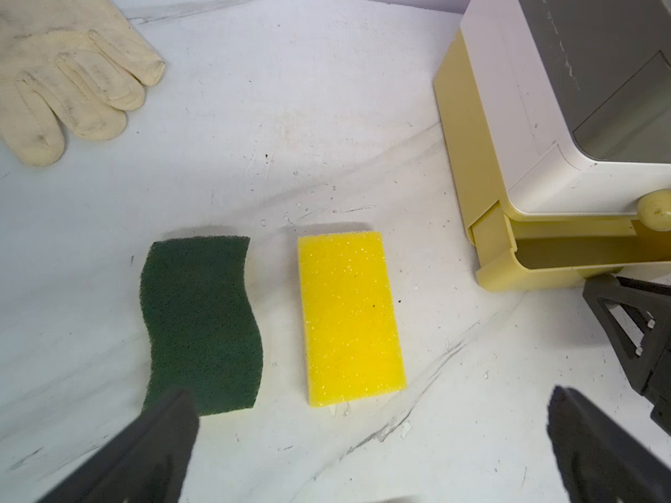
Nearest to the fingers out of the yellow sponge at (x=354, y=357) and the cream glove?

yellow sponge

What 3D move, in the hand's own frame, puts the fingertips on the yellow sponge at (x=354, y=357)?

1.6 cm left / 12.2 cm down / 12.2 cm forward

